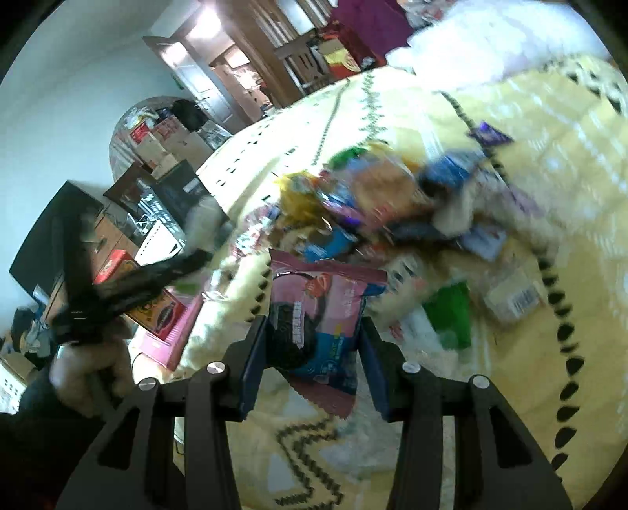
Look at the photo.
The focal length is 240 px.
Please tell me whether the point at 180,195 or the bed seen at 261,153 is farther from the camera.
the bed seen at 261,153

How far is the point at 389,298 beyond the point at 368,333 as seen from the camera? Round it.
7cm

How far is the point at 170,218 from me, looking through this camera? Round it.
39cm

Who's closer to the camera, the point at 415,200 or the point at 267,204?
the point at 415,200

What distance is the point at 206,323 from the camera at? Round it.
33cm

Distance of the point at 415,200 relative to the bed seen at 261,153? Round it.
66cm

